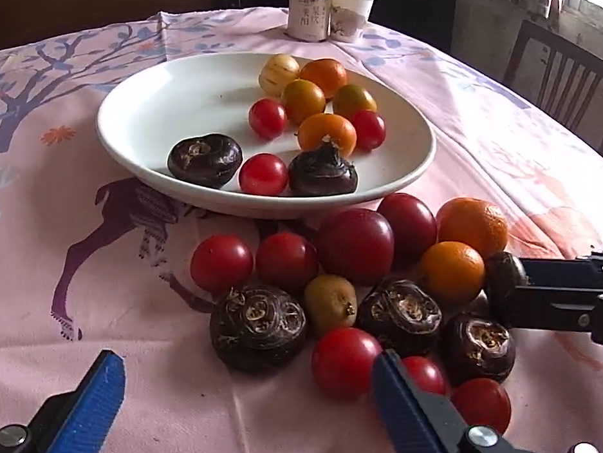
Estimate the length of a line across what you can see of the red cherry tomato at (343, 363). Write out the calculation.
Actual size ~ 3.0 cm
Endpoints: (333, 398), (355, 327)
Apparent size = sqrt((355 - 333)**2 + (398 - 327)**2) = 74 px
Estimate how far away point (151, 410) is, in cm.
15.3
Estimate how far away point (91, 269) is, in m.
0.208
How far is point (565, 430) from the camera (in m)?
0.131
